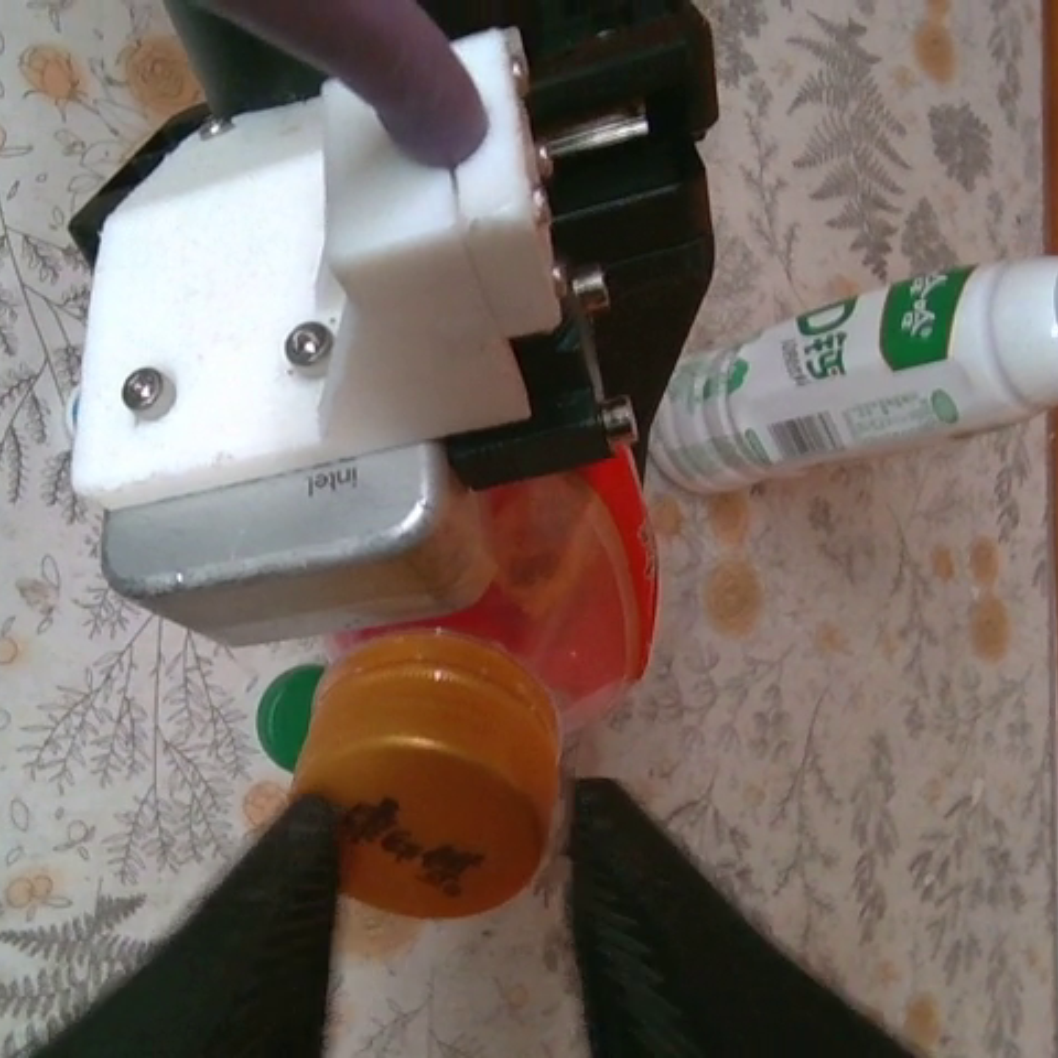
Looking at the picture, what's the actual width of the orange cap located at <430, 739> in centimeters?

about 2.9 cm

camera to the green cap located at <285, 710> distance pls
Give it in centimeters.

about 31.1 cm

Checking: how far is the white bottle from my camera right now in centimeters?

about 26.6 cm

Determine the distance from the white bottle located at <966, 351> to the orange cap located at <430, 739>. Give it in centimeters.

about 25.4 cm

